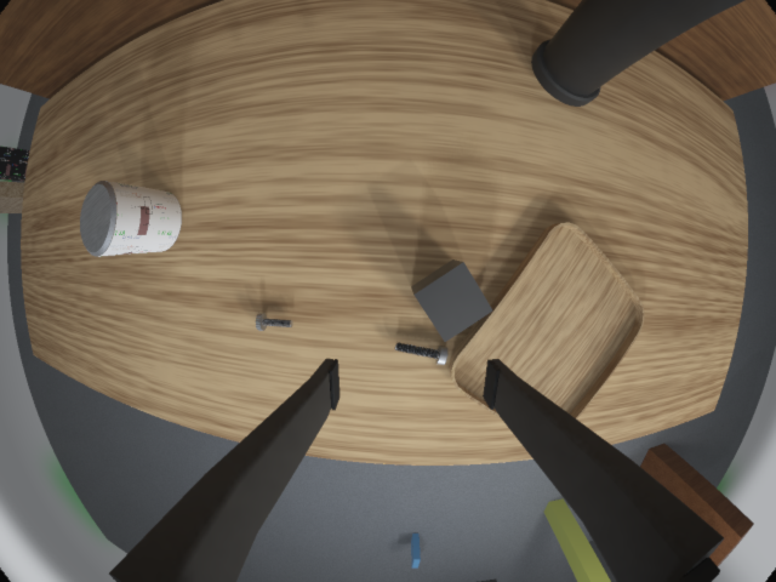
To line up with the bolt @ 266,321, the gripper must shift left.
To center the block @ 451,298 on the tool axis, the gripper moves 38 mm to the right and 22 mm up.
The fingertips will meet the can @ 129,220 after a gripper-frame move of 257 mm to the left, 101 mm up and 68 mm forward.
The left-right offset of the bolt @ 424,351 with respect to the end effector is 21 mm to the right.
